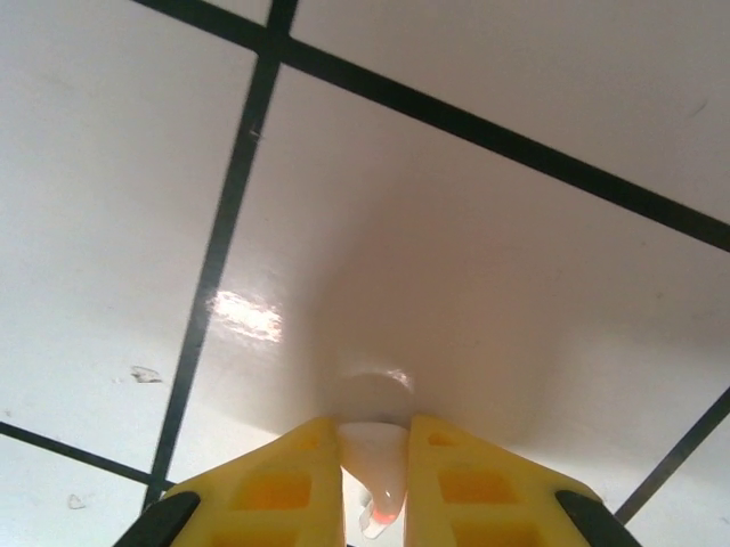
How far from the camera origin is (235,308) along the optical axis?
0.086 meters

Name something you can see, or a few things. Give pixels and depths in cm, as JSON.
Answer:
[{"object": "small white earbud", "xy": [374, 473], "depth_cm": 9.1}]

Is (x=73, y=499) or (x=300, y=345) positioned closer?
(x=300, y=345)

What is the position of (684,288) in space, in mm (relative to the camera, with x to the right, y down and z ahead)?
(55, 2, 77)

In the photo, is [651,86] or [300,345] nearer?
[651,86]

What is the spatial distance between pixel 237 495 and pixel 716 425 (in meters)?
0.090

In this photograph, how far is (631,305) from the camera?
79mm

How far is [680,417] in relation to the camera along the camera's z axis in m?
0.087

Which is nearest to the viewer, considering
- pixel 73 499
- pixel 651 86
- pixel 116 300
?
pixel 651 86

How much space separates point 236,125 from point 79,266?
4.3cm

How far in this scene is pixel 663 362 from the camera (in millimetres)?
83

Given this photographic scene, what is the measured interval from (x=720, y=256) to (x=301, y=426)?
0.079 meters

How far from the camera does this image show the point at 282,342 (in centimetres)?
8.8

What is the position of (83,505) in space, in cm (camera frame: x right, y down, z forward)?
(-7.1, 5.7, 11.3)

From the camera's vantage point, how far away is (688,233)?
2.88 inches

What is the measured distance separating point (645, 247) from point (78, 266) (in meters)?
0.103

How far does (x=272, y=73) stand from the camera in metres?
0.069

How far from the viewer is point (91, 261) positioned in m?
0.085
